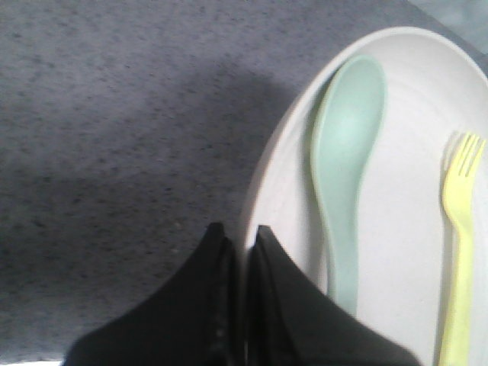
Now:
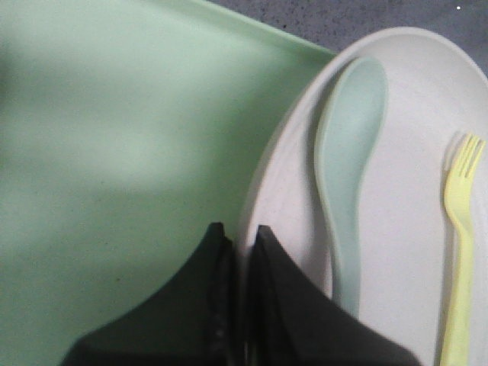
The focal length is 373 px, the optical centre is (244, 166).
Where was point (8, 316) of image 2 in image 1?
hidden
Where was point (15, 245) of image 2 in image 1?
hidden
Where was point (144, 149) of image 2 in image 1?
hidden
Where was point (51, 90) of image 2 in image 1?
hidden
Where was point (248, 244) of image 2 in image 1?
moved
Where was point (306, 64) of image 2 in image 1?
hidden
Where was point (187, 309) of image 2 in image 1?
on the gripper
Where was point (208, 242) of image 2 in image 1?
on the gripper
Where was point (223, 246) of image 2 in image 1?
on the gripper
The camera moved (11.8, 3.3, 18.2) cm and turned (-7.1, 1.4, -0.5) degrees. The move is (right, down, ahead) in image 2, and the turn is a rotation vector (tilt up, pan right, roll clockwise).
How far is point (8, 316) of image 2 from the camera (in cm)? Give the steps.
Match in image 1: hidden, so can't triangulate
Estimated depth ~ 12.5 cm
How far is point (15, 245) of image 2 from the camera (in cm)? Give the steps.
Match in image 1: hidden, so can't triangulate
Estimated depth ~ 12.8 cm
